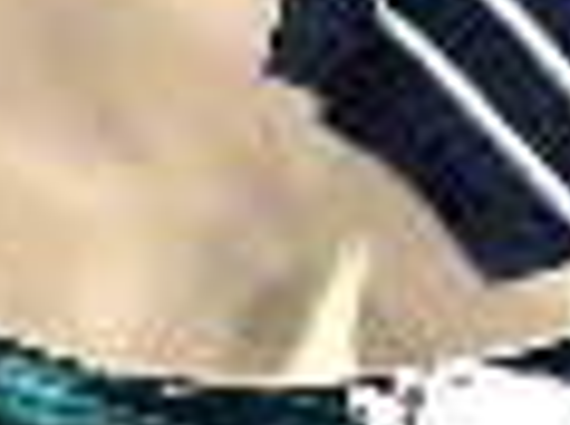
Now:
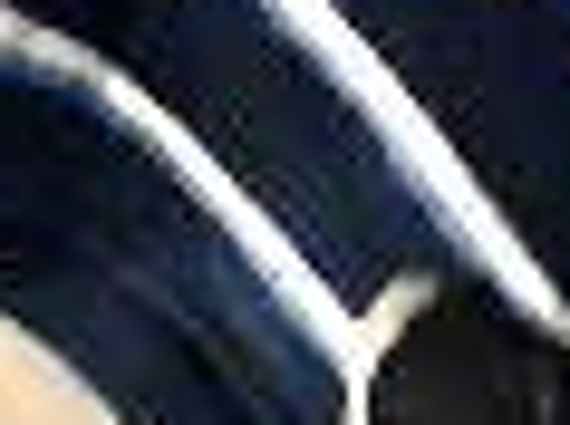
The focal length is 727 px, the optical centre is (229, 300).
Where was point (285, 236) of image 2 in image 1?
[447, 71]
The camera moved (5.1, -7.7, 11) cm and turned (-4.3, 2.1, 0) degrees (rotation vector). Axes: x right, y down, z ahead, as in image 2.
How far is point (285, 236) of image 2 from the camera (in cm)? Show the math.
In image 1: (447, 71)
Lens distortion: too large to triangulate
Depth by eye ≈ 9.8 cm
